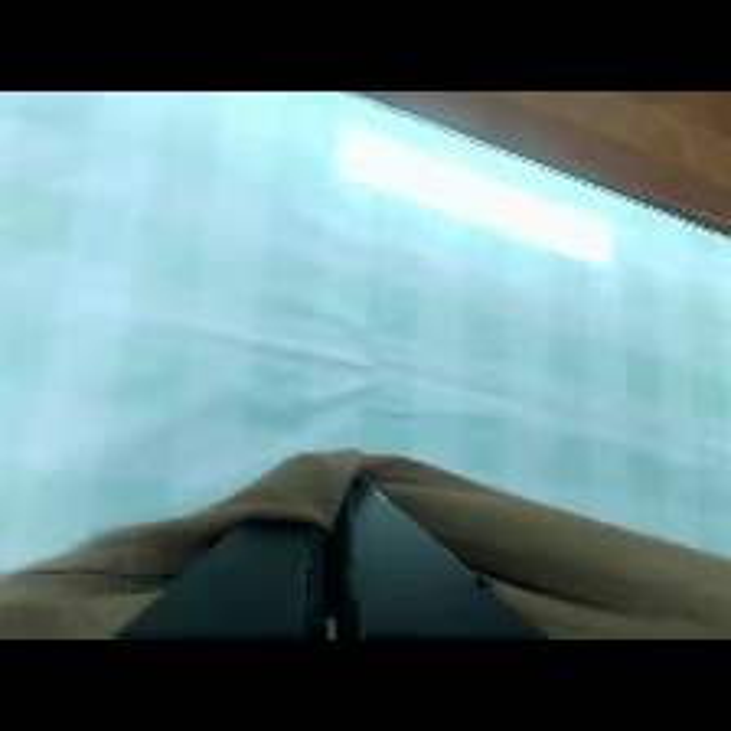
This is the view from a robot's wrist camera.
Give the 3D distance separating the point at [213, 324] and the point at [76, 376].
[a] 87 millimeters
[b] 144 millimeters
[a]
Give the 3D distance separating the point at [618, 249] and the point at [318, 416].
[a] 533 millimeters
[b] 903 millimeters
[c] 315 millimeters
[c]
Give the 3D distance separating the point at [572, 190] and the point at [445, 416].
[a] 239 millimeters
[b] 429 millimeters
[a]
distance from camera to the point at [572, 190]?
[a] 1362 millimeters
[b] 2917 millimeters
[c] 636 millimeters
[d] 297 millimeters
[c]
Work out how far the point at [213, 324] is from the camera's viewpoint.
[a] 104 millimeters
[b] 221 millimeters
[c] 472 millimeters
[c]
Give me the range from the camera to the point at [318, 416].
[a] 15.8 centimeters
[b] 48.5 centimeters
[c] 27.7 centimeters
[b]
